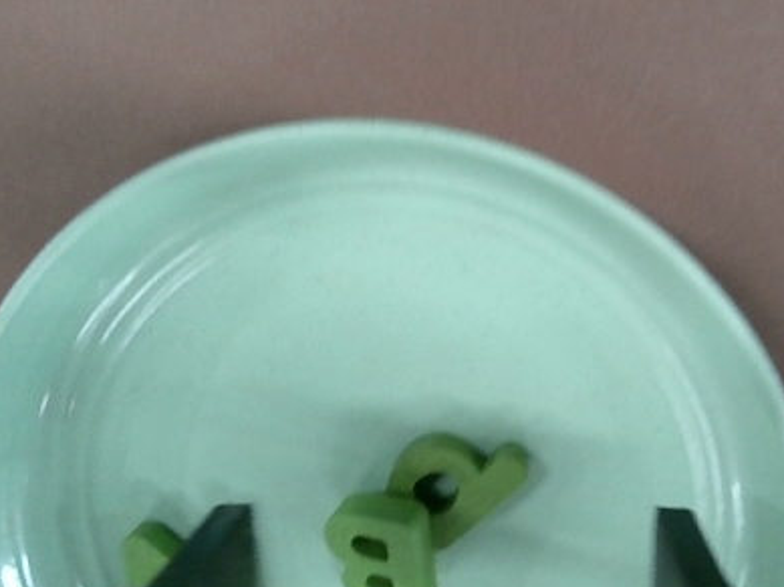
Suppose you drive the end effector forward by 6.2 centimetres. Would you still come up short of the pale green plate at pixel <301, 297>?

no

How much further along its pointing direction must the tool tip go to reach the level of the green letter at pixel <377, 533>? I need it in centimeters. Tell me briefly.

1.9 centimetres from the fingertips.

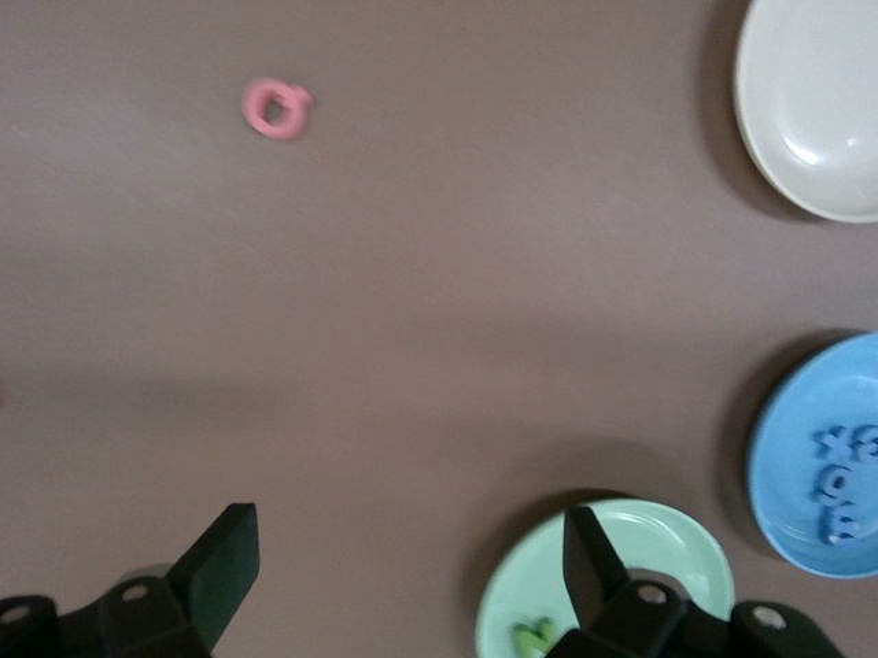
Suppose you drive the end effector forward by 39 centimetres. Would you still come up short of the blue plate at pixel <815, 439>?

no

How much further along its pointing direction must the tool tip go to reach the level of the green plate at pixel <526, 610>? I need it in centimeters. Tell me briefly.

23.1 centimetres from the fingertips.

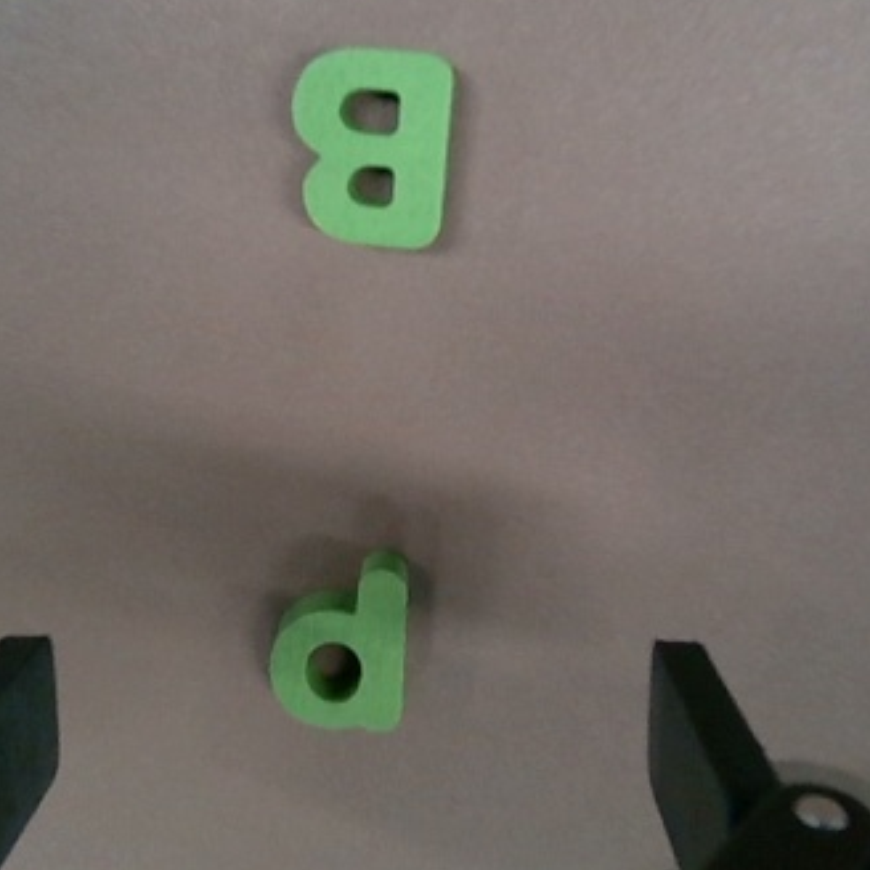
Suppose you drive the end effector forward by 2 centimetres. Would you still come up short of the green letter at pixel <399, 213>?

no

